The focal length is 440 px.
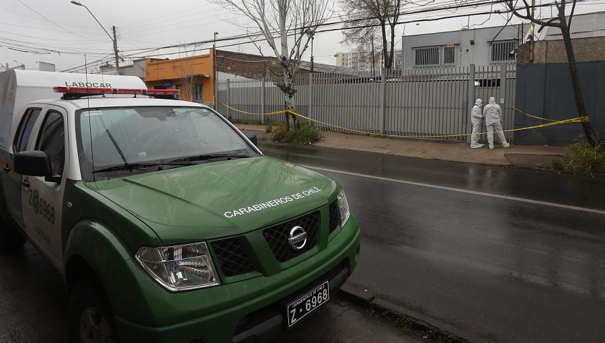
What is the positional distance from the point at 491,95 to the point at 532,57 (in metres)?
1.72

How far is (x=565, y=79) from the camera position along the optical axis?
45.0 feet

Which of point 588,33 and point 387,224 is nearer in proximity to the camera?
point 387,224

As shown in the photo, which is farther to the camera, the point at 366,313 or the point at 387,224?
the point at 387,224

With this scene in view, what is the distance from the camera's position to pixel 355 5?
29.8 metres

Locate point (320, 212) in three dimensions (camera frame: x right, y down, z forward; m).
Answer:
(0.12, 0.28, 2.97)

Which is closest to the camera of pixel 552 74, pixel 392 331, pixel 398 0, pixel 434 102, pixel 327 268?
pixel 327 268

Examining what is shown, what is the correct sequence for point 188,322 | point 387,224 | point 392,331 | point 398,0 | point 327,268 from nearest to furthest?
point 188,322 < point 327,268 < point 392,331 < point 387,224 < point 398,0

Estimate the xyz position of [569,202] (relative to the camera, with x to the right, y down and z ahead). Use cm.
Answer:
(471, 54, 768)

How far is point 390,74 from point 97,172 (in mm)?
15750

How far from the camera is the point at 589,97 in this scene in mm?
13336

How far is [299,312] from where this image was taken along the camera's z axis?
272cm

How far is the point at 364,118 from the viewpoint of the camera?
61.0 ft

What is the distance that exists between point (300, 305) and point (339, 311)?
1.20m

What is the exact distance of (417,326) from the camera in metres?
3.52

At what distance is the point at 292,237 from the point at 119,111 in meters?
2.10

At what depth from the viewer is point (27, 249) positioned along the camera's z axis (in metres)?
5.40

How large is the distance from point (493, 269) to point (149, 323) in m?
3.70

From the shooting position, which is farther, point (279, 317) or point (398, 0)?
point (398, 0)

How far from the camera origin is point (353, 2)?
2997 cm

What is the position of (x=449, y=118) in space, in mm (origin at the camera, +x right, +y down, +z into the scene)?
(5416, -1946, 16062)

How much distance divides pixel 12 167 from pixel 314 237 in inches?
130

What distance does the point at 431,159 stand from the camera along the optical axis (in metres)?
13.1
